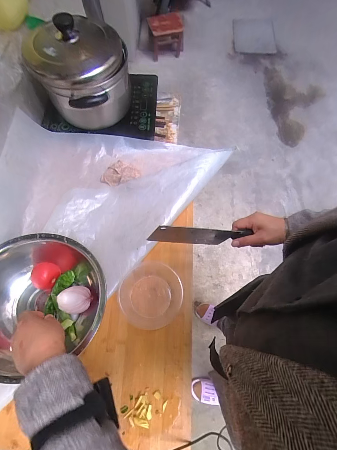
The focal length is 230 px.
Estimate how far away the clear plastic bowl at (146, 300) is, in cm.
54.0
